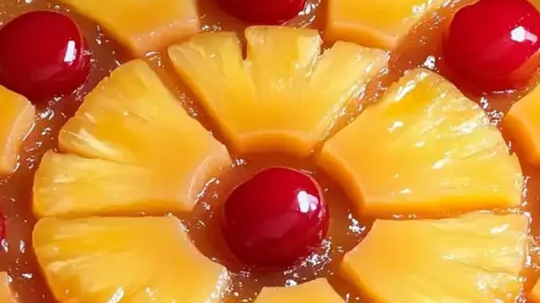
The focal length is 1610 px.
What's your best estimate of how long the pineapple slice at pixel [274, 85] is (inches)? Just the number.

2.0

